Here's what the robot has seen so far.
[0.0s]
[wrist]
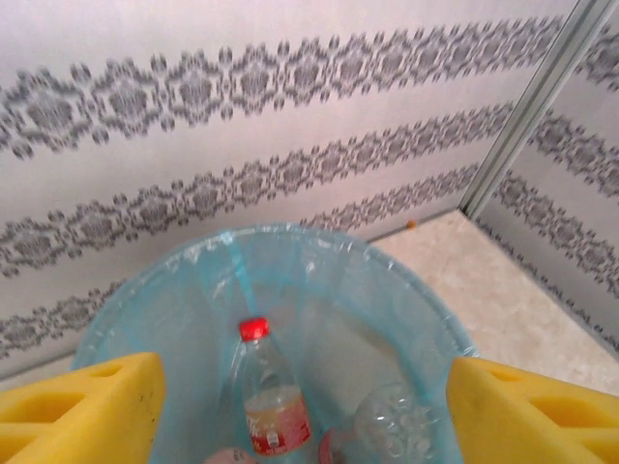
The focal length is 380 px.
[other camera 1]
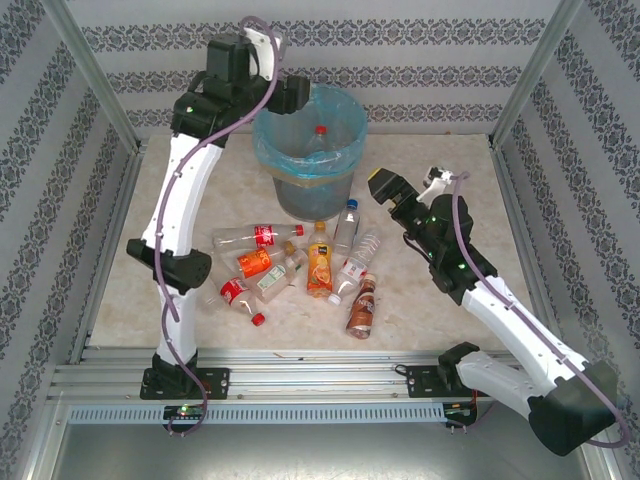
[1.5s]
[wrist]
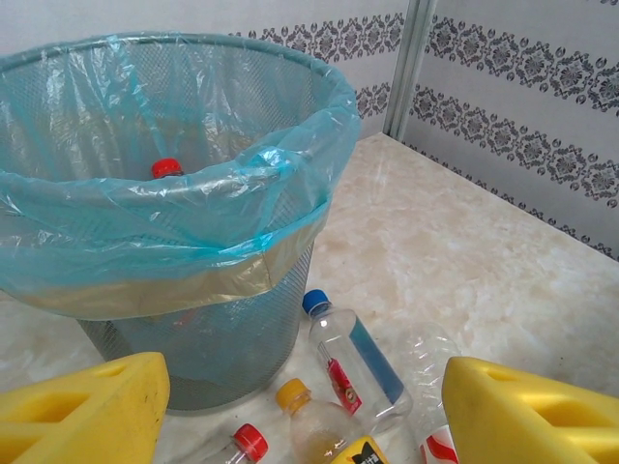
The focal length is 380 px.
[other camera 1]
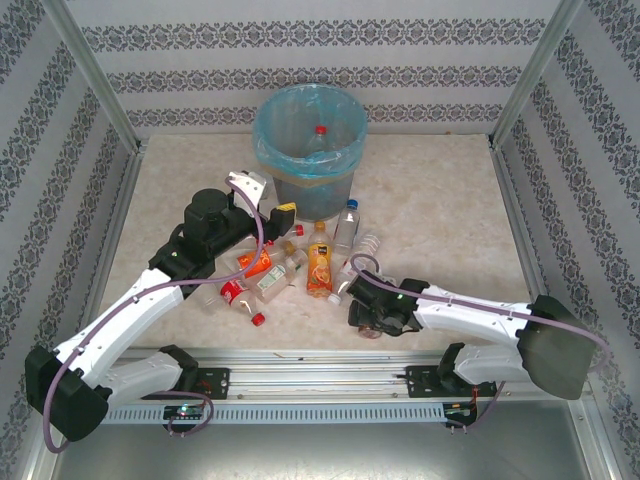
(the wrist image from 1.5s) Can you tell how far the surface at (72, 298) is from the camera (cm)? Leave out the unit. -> 20.0
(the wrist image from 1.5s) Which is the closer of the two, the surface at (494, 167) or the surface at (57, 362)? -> surface at (57, 362)
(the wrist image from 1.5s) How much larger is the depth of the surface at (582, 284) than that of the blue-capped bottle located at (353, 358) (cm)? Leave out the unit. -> 15.7
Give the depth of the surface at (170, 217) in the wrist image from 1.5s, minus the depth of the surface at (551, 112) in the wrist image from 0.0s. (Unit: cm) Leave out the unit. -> -46.8
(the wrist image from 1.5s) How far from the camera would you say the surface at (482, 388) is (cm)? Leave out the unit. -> 7.5
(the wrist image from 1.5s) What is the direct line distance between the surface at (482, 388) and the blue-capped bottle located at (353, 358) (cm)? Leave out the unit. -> 31.7
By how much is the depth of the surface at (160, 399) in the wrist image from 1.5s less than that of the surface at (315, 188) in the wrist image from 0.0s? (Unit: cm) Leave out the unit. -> 45.4
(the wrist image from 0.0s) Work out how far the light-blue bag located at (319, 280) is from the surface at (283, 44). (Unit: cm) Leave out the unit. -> 22.7
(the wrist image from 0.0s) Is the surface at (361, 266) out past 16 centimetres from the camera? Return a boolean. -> true
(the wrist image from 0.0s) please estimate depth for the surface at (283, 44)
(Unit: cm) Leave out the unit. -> 36.4
